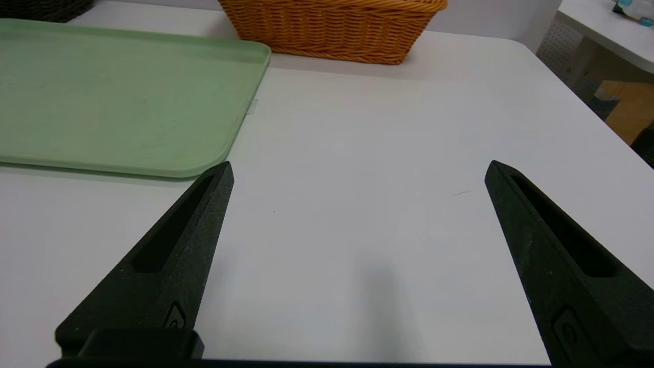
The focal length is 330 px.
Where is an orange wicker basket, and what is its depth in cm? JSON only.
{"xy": [364, 31], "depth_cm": 40.8}
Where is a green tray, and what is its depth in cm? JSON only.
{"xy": [125, 100], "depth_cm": 33.3}
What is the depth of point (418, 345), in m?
0.180
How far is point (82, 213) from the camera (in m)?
0.228
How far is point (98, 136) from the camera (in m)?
0.289
